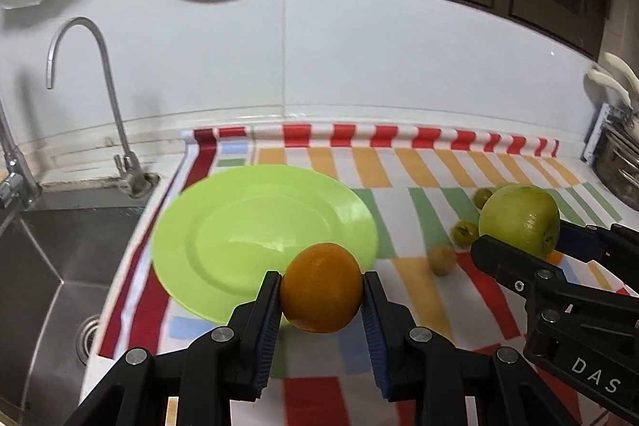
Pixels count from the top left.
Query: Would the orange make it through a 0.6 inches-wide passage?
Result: no
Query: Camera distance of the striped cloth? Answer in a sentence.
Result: The distance from the camera to the striped cloth is 6.5 inches.
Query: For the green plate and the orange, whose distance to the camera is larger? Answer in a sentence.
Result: Between the green plate and the orange, the one lying at greater depth is the green plate.
